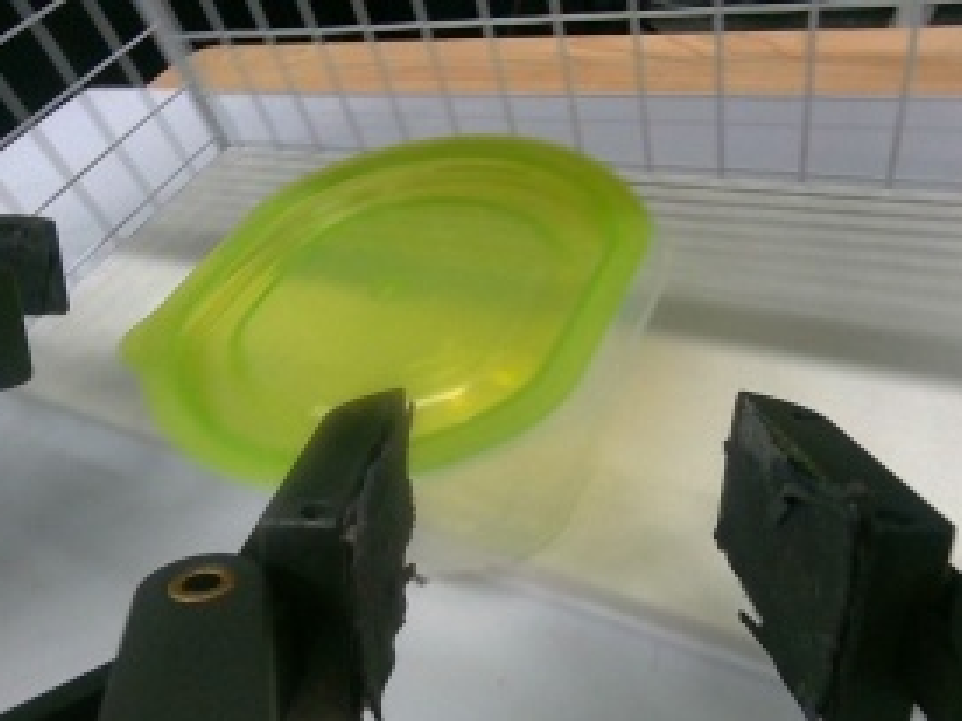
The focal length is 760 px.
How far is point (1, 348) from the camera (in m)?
0.140
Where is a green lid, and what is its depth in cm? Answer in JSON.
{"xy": [428, 271], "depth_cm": 17.3}
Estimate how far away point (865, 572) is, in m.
0.072
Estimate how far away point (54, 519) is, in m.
0.247
